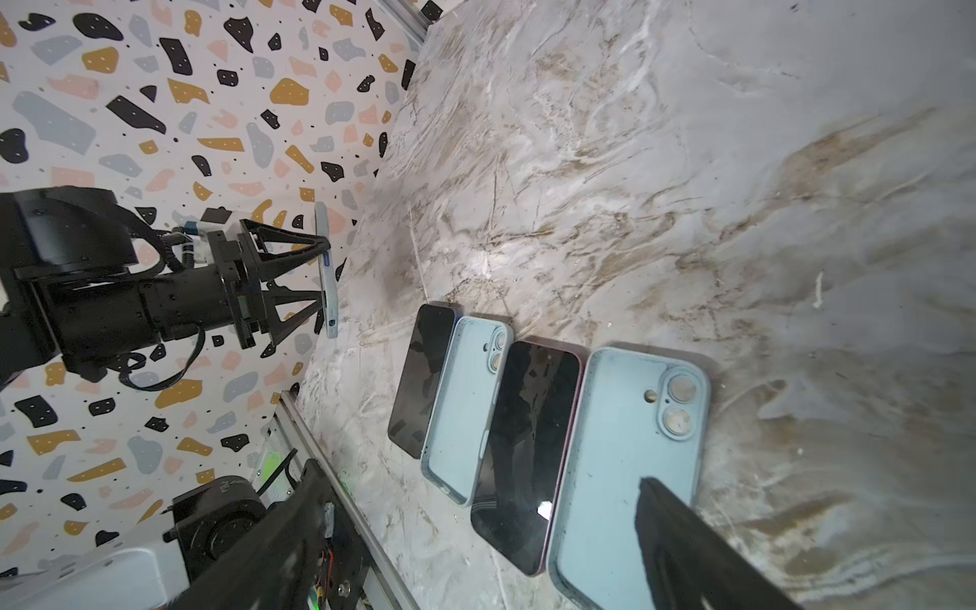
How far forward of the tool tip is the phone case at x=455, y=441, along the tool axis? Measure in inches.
The phone case at x=455, y=441: 7in.
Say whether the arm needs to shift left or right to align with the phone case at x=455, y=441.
That's left.
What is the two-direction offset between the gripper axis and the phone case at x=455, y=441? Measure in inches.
It's 1in to the left and 6in down in the gripper's frame.
